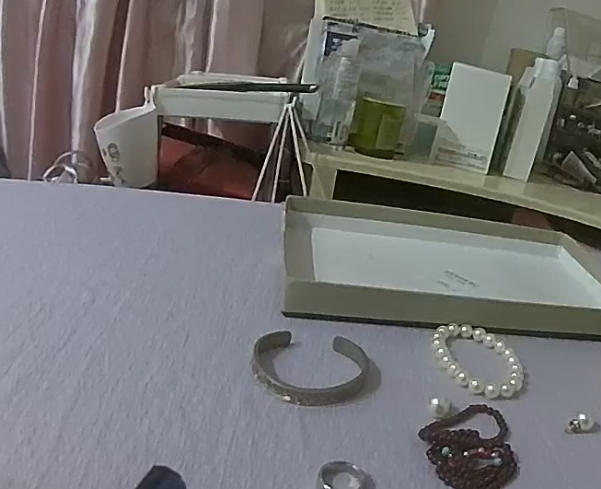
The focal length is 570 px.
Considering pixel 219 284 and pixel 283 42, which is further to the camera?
pixel 283 42

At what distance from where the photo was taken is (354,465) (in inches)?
9.59

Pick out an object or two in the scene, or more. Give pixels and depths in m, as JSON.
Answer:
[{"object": "cuff", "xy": [315, 370], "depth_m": 0.322}]

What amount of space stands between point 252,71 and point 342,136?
0.35 m

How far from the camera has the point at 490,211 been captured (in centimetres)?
99.1

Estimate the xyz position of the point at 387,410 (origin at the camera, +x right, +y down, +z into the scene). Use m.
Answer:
(0.045, 0.089, 0.293)

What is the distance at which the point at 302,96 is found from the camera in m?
0.97

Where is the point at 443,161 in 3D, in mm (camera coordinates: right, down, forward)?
(252, -152, 990)

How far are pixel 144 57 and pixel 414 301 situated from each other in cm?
99.5

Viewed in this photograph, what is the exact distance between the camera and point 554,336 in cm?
39.3

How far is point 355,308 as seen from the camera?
0.38 metres

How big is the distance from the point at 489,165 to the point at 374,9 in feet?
1.21

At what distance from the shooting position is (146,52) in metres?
1.16

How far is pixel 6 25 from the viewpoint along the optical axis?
1.08m

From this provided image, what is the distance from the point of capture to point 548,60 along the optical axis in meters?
1.10

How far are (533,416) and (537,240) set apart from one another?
307 mm

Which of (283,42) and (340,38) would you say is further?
(283,42)
